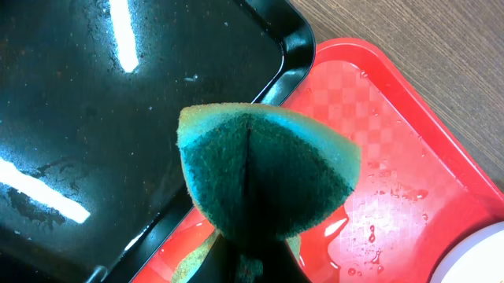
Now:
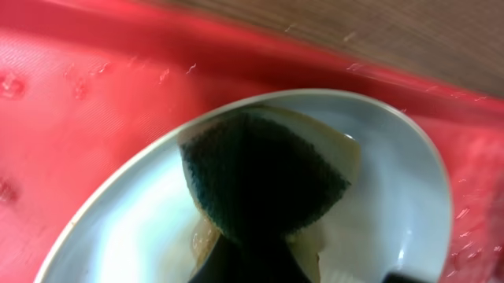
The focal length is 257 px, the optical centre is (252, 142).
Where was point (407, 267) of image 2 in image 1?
out of view
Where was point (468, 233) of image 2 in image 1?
out of view
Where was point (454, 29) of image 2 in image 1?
out of view
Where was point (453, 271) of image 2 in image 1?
out of view
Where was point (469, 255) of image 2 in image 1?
out of view
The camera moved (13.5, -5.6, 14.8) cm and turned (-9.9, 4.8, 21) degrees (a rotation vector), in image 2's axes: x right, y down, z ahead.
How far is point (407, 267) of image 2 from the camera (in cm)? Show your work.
Same point in image 1: out of view, so can't triangulate
Estimated depth ≈ 14.9 cm
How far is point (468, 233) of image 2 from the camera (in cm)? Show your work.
Same point in image 1: out of view, so can't triangulate
Estimated depth ≈ 18.2 cm
